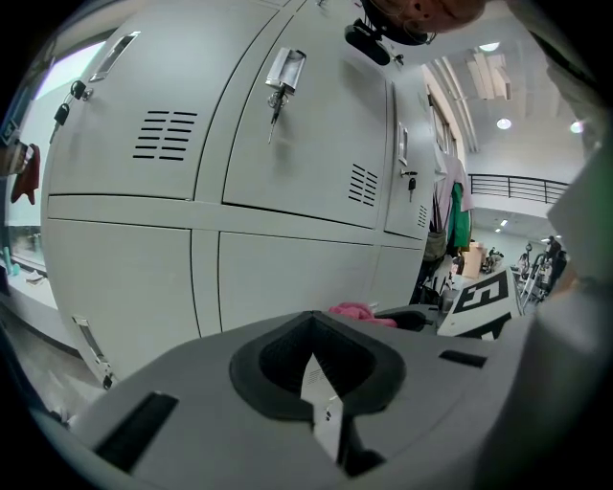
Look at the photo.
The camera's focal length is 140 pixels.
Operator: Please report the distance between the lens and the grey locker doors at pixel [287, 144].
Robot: 161 mm, roughly.
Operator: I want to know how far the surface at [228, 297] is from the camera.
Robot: I'd say 164 mm.
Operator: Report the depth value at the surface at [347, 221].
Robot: The depth is 230 mm.
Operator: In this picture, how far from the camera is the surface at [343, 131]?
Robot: 193 mm or so.
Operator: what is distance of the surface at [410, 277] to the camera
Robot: Its depth is about 414 mm.
